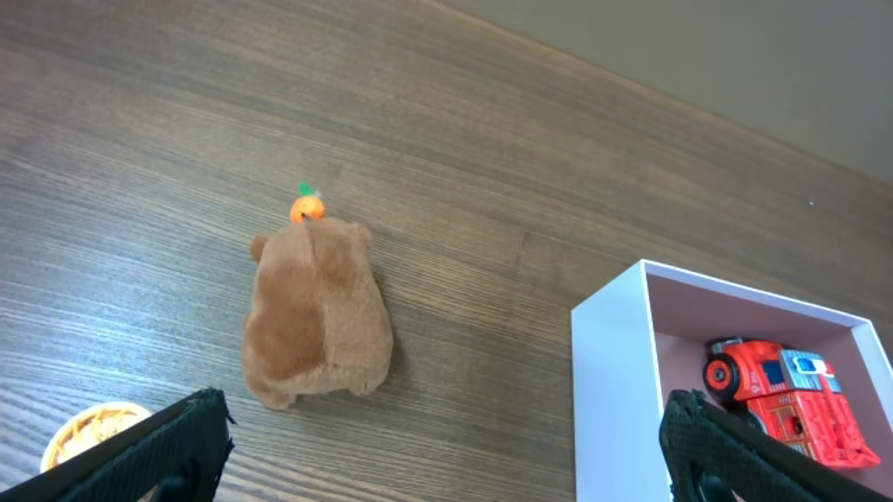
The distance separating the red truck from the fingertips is 32.8 cm.
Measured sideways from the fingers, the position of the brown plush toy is 6.3 cm to the left.
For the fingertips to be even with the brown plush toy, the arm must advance 10.7 cm.
